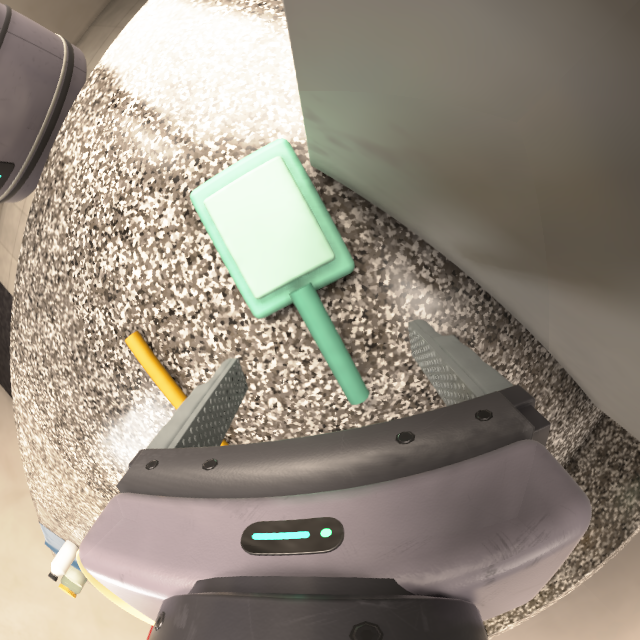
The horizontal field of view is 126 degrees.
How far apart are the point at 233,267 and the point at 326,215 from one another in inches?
3.68

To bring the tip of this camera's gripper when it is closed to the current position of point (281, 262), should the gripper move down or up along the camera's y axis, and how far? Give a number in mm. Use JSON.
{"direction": "up", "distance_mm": 73}

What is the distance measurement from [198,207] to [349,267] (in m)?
0.15

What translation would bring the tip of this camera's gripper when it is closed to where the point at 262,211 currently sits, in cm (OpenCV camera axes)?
(-5.1, -11.5, 4.6)

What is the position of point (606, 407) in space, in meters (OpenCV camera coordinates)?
(0.392, 0.120, 0.248)

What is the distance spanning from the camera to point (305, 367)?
292 mm

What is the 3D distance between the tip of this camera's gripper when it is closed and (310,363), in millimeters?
109

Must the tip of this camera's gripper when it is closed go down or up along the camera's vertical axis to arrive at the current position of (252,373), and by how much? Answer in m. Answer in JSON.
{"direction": "down", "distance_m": 0.032}

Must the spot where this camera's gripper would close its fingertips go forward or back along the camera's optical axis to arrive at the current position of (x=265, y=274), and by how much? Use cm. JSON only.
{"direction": "forward", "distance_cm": 6.1}

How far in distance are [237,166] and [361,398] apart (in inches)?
9.43

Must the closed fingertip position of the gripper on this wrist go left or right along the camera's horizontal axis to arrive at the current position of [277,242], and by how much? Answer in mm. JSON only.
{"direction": "left", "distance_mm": 39}

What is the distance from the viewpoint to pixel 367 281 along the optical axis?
268 mm

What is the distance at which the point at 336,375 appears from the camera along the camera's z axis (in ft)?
0.86

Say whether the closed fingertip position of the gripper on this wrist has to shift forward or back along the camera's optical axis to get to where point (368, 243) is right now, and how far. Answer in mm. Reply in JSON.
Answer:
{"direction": "forward", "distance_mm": 74}

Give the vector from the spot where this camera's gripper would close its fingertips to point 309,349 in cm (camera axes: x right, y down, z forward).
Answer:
(-1.3, 0.5, 10.2)

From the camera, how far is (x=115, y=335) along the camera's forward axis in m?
0.28

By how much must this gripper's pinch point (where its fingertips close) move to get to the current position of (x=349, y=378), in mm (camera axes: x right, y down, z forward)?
(24, 29, 75)

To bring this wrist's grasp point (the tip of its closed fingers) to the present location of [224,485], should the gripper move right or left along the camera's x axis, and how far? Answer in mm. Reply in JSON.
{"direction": "left", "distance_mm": 26}

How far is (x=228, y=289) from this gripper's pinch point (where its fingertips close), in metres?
0.14

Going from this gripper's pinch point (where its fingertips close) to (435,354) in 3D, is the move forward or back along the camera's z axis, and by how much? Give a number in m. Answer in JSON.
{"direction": "back", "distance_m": 0.055}
